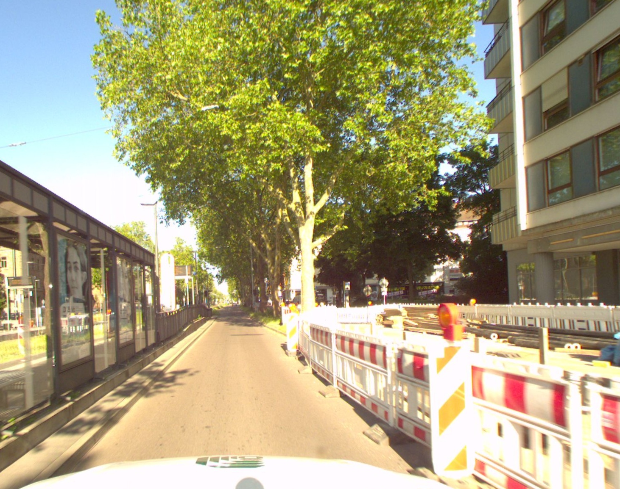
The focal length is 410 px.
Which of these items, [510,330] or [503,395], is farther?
[510,330]

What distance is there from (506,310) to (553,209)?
3965mm

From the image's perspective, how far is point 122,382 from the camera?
675 cm

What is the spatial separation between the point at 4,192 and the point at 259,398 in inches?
177

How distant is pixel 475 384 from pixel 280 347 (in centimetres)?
1042

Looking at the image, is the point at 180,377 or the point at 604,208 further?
the point at 604,208

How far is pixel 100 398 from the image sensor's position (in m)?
5.39

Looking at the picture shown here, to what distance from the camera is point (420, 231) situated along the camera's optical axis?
38676mm

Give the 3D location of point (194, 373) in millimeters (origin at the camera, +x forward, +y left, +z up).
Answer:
(8350, 2507, -2740)

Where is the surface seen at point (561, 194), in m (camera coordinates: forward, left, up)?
(17.61, -8.79, 1.60)

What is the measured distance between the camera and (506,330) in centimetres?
1604

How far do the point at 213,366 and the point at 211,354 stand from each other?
241 cm

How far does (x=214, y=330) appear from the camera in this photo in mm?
22173

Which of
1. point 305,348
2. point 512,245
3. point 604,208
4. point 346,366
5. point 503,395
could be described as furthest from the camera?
point 512,245

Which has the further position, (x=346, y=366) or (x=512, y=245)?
(x=512, y=245)

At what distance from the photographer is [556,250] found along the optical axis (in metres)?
18.5

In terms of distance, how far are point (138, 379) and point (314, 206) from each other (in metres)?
12.1

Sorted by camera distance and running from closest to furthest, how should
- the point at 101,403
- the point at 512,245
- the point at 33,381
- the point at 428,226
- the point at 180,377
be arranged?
the point at 33,381
the point at 101,403
the point at 180,377
the point at 512,245
the point at 428,226

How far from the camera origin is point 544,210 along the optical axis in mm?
17904

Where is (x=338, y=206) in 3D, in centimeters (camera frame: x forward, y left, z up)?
(2030, -107, 166)

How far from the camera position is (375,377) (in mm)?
5267

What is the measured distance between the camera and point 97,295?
19.9 ft

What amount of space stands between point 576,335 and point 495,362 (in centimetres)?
347
